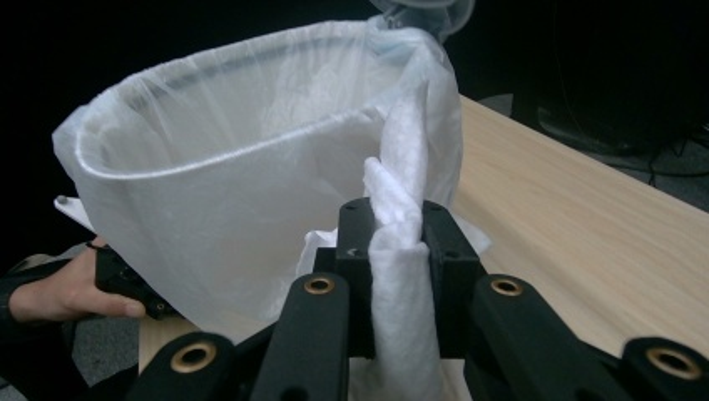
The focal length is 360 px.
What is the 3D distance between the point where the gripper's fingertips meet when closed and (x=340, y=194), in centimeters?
7.1

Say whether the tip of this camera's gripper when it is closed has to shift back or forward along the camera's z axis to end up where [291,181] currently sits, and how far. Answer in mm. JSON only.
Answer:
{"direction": "forward", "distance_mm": 56}

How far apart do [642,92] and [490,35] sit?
62.0cm

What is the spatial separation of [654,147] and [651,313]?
62.32 inches

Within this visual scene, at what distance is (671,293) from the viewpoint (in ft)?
1.084

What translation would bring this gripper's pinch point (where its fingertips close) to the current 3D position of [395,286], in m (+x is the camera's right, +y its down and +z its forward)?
(0.000, 0.011, -0.037)

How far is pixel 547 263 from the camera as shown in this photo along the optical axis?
375 mm

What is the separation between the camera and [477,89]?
1598mm

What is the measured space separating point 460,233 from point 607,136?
1.854m

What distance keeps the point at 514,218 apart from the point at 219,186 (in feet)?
1.205

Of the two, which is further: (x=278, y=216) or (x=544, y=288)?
(x=544, y=288)

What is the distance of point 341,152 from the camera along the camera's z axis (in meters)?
0.172

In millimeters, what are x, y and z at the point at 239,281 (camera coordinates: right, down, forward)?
(-60, 43, 190)

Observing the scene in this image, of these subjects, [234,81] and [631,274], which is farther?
[631,274]

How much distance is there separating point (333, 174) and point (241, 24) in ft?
3.289

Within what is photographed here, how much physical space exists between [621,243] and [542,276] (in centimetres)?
9.8

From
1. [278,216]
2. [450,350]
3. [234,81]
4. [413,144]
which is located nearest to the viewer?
[450,350]

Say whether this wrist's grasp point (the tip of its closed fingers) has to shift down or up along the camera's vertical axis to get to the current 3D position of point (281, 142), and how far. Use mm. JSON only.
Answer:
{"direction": "up", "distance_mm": 32}

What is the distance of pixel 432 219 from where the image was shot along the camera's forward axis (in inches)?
3.68

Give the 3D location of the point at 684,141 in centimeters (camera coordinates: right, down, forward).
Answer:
(141.8, -25.3, 154.7)

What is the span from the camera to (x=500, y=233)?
416 millimetres

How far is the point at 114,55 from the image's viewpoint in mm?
952

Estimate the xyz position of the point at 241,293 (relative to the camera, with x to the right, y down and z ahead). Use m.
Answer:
(-0.060, 0.050, 0.195)

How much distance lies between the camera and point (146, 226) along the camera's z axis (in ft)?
0.553

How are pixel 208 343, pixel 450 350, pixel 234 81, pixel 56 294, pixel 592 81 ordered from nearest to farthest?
pixel 208 343 → pixel 450 350 → pixel 234 81 → pixel 56 294 → pixel 592 81

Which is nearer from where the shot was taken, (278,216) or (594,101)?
(278,216)

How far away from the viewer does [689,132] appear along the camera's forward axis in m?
1.478
